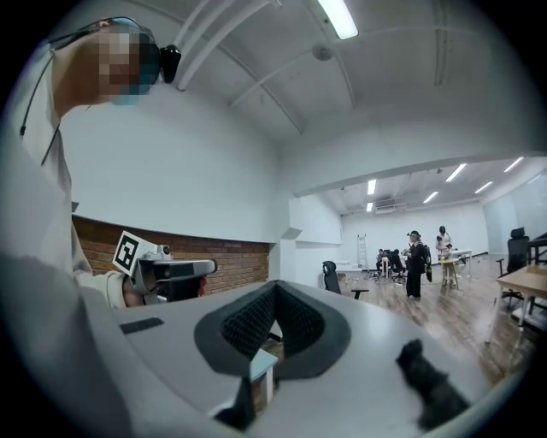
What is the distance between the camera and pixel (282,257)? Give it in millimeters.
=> 1761mm
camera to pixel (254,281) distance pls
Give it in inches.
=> 60.3in
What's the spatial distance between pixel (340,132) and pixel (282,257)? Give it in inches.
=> 78.8in
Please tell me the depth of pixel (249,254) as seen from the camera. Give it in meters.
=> 1.542m
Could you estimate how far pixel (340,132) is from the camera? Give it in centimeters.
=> 156.5cm
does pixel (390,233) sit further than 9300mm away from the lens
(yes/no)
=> No
